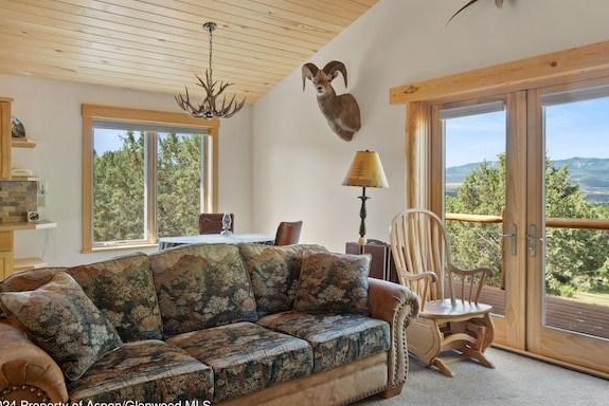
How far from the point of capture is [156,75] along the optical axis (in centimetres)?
514

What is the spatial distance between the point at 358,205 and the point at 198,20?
2370 mm

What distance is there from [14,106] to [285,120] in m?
2.94

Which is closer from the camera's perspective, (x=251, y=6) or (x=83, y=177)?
(x=251, y=6)

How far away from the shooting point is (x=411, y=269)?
3.50 m

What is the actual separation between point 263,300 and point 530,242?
2.09 m

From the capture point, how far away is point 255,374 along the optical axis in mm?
2194

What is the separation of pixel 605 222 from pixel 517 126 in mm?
950

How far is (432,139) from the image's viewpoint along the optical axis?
4.11m

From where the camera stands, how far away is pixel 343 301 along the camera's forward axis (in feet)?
9.48

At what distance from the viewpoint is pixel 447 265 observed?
11.5 ft

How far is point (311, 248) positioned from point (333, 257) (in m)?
0.30

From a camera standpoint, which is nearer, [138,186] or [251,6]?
[251,6]

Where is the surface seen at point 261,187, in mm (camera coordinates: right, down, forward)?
(-596, -212, 6260)

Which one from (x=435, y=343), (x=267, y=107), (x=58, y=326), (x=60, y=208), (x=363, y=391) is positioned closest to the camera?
(x=58, y=326)

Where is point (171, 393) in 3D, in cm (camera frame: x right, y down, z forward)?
(-57, 82, 196)

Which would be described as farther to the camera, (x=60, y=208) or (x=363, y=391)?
(x=60, y=208)

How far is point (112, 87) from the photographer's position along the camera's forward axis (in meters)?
5.30

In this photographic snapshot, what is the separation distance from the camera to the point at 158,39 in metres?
4.39

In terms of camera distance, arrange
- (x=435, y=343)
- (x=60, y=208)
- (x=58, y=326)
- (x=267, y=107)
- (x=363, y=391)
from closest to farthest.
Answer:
(x=58, y=326), (x=363, y=391), (x=435, y=343), (x=60, y=208), (x=267, y=107)

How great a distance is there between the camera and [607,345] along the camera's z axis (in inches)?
120

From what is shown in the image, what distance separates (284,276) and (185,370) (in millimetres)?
1165

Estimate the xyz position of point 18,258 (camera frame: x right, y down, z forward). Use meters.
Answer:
(-2.97, 0.58, 4.79)
